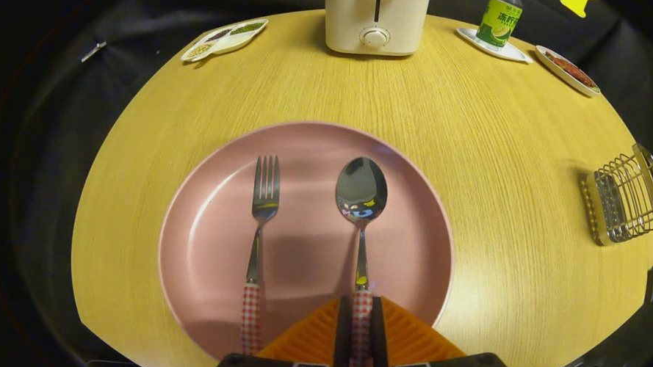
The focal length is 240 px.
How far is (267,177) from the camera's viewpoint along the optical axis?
187mm

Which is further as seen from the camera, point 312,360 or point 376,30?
point 376,30

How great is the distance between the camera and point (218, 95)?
0.273m

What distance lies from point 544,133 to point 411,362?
1.054ft

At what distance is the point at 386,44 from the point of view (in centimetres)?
24.9

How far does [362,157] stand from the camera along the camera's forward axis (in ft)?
0.606

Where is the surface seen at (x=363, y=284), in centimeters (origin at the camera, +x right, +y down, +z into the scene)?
(2.1, 7.0, 13.2)

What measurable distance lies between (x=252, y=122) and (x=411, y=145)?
161mm

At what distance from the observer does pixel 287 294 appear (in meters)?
0.146

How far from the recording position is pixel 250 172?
0.190m

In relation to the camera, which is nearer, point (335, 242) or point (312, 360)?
point (312, 360)

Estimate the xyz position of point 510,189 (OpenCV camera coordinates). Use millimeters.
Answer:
(166, 2, 174)

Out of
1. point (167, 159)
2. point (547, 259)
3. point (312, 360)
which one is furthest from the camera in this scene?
point (167, 159)

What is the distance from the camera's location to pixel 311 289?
14.6cm

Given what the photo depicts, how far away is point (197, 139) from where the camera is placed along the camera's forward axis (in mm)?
235

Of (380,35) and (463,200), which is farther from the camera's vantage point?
(380,35)

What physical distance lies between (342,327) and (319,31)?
0.469 meters

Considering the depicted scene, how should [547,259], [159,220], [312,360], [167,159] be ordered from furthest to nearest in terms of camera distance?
[167,159] → [159,220] → [547,259] → [312,360]

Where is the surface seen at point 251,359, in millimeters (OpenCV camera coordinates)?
(-32, 72, 63)

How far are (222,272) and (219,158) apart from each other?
0.328ft

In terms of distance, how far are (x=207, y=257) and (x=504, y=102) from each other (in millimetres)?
378

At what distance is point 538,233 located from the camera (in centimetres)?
14.8

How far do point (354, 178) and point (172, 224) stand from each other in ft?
0.484
